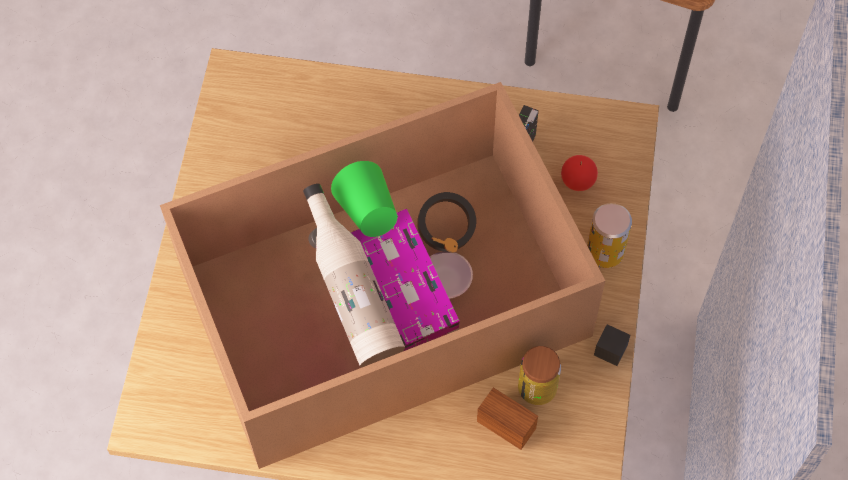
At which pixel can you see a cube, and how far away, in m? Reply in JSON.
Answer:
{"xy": [612, 345], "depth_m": 2.544}

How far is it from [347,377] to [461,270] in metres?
0.391

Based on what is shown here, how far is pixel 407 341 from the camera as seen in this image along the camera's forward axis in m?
2.439

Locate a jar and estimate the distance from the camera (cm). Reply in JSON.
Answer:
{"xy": [539, 375], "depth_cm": 244.9}

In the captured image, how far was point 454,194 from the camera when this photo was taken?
2632 millimetres

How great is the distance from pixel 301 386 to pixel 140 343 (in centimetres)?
28.7

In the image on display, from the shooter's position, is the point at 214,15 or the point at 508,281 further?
the point at 214,15

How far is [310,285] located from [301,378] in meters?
0.172

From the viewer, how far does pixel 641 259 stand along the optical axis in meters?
2.664

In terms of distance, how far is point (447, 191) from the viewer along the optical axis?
2.724 meters

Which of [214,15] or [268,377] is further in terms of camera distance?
[214,15]

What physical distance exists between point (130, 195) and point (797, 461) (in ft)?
6.907

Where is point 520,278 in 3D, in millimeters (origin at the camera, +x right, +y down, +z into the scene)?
(166, 66, 2646)

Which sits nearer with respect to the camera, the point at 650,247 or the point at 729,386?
the point at 729,386

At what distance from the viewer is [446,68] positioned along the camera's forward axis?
3.917 meters

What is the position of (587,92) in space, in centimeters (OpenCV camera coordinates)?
(41.3, -37.2, 388.1)

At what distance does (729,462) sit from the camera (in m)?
2.744

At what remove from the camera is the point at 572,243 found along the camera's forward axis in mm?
2459

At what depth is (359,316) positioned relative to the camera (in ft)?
7.792
